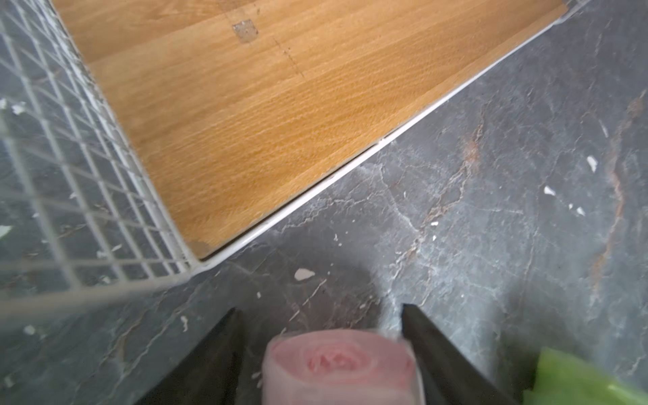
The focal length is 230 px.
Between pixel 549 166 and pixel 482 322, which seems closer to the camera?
pixel 482 322

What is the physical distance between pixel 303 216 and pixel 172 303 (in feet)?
0.21

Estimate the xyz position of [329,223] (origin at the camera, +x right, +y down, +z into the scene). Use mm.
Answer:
(3, 14, 113)

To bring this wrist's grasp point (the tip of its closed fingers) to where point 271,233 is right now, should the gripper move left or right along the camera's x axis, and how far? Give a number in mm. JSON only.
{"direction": "left", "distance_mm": 25}

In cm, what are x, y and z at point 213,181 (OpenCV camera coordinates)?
(-4.8, -0.5, 10.0)

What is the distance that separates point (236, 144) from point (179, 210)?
1.42 inches

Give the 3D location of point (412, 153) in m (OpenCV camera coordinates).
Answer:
(0.052, -0.022, 0.132)

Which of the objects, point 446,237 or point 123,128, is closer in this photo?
point 123,128

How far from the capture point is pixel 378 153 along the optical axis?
5.02 inches

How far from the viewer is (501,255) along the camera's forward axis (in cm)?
12.7

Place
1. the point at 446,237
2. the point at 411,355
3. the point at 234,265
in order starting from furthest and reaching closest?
the point at 446,237 > the point at 234,265 > the point at 411,355

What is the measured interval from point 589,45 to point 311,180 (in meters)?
0.26

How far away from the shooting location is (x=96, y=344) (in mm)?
86

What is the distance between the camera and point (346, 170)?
120 millimetres

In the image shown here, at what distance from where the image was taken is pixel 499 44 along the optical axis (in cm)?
15.0

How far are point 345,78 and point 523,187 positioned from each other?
12.6 cm

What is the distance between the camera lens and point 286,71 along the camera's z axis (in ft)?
0.39

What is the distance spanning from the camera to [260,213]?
0.331 feet

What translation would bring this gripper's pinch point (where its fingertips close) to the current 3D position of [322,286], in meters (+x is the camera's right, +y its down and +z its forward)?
(-0.001, -0.010, 0.011)

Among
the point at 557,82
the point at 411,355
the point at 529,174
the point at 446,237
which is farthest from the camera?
the point at 557,82

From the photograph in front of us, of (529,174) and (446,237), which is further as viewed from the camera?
(529,174)

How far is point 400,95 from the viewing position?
0.13 m

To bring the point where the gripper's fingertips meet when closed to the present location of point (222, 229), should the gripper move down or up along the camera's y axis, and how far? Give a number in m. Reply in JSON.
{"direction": "up", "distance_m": 0.036}

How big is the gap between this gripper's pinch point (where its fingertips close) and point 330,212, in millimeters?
46

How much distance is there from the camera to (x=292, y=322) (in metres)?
0.10

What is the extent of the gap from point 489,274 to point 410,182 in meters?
0.06

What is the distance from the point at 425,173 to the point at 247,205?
0.10 meters
